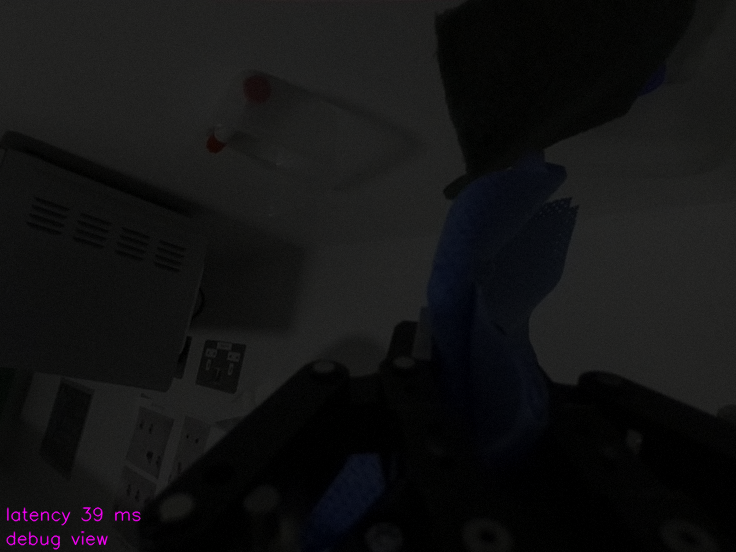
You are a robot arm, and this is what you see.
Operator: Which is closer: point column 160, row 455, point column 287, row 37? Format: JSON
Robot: {"answer": "point column 287, row 37"}
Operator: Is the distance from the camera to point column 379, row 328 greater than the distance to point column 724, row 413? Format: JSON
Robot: {"answer": true}
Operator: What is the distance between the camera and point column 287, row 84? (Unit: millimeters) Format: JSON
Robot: {"answer_mm": 420}
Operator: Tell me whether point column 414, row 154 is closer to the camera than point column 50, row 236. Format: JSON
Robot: {"answer": true}
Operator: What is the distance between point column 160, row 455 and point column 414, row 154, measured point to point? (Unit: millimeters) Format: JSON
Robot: {"answer_mm": 932}
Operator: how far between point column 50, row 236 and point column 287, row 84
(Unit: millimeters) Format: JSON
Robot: {"answer_mm": 413}
